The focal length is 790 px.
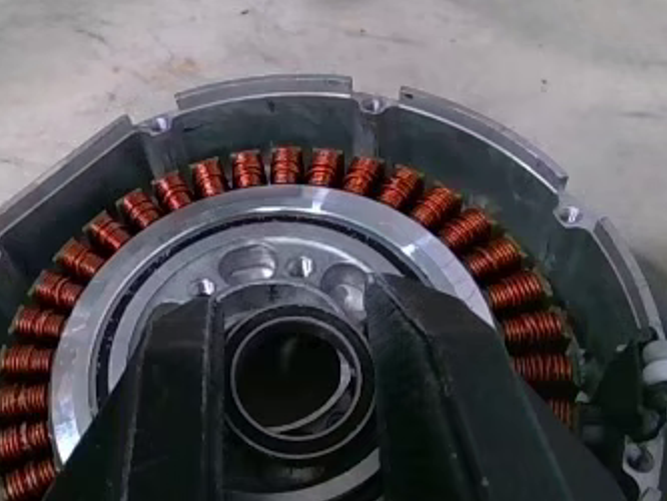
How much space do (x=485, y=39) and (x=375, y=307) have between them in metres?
0.084

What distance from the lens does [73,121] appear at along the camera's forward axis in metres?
0.150

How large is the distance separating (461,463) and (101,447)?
0.098 feet

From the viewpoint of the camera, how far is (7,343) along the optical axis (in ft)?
0.333

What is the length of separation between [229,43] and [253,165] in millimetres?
57

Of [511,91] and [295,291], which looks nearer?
[295,291]

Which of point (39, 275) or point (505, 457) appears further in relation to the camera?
point (39, 275)

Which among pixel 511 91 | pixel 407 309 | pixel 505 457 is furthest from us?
pixel 511 91

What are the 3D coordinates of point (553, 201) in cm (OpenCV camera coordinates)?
(2.8, -0.6, 10.6)

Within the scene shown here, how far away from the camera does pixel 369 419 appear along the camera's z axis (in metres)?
0.094

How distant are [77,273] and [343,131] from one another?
0.043m

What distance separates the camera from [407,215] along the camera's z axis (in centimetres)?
10.9

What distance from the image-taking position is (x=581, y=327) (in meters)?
0.105

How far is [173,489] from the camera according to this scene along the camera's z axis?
0.060 meters

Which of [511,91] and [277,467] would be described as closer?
[277,467]

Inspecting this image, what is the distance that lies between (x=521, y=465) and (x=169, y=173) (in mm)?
69

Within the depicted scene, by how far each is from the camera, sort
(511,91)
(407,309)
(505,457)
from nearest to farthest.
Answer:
(505,457), (407,309), (511,91)

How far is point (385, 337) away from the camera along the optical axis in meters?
0.088

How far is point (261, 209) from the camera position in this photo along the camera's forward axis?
108 mm

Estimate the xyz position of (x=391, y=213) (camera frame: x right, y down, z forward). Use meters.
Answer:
(0.007, -0.005, 0.107)

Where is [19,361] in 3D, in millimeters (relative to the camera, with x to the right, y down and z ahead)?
(-39, 14, 95)

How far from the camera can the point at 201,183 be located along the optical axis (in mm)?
113

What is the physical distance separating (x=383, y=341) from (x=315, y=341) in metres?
0.014
